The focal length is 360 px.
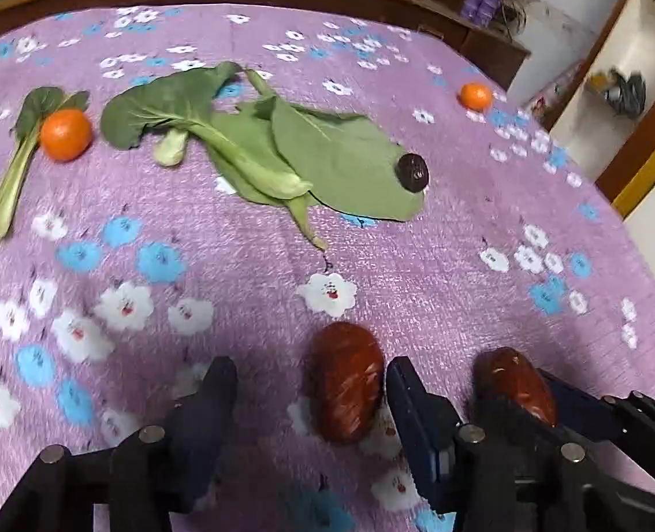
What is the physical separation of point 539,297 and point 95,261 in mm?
248

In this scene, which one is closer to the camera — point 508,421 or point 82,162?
point 508,421

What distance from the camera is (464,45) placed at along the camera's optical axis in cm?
108.9

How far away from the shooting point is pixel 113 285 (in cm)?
13.1

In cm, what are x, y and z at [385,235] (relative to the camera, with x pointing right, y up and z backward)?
(3.1, 1.6, -18.9)

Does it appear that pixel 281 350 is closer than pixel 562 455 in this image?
No

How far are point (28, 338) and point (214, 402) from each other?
0.304ft

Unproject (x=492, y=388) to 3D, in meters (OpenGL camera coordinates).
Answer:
(0.072, -0.052, -0.135)

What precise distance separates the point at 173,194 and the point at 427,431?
0.157 metres

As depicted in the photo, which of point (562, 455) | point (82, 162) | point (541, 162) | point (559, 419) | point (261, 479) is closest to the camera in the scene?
point (562, 455)

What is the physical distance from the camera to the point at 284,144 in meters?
0.186

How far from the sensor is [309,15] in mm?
401

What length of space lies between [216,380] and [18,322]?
0.322ft

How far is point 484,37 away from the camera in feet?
3.520

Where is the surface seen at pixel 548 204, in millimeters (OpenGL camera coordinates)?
(199, 56, -272)

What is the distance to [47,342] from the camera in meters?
0.107

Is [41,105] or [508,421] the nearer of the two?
[508,421]

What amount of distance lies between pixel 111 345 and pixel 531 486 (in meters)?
0.144

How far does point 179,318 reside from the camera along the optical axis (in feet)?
0.433

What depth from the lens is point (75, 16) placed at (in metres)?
0.282

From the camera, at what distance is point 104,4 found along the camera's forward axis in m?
0.654

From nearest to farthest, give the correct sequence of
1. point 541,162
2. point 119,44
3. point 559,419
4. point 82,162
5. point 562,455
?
point 562,455 → point 559,419 → point 82,162 → point 119,44 → point 541,162

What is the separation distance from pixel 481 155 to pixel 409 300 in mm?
189
